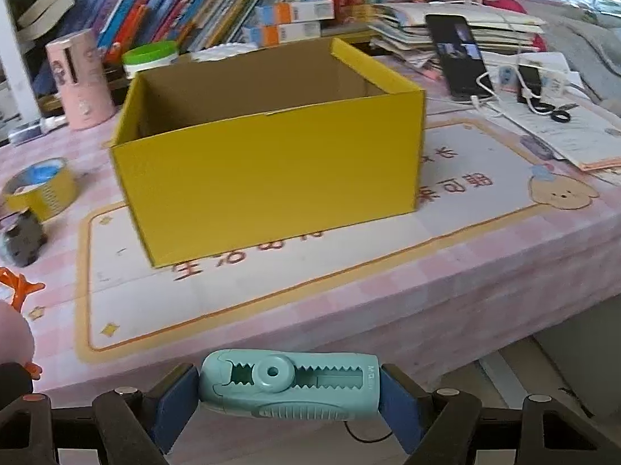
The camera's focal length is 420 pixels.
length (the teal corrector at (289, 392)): 2 inches
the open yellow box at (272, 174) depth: 12 inches
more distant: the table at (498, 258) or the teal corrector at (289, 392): The table
